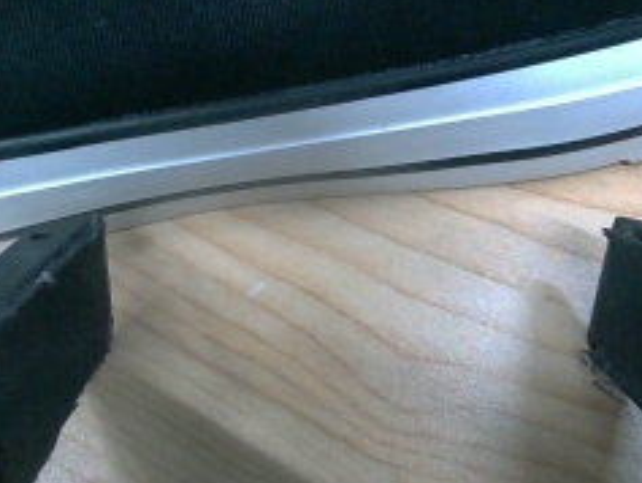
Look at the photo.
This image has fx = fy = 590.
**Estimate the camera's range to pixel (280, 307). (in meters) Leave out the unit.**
0.104

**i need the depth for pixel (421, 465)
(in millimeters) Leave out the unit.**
94

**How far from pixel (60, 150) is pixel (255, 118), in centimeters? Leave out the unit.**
2.8

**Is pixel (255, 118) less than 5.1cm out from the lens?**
Nope.

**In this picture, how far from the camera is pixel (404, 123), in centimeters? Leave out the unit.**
9.1

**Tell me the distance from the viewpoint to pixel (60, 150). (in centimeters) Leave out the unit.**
8.2

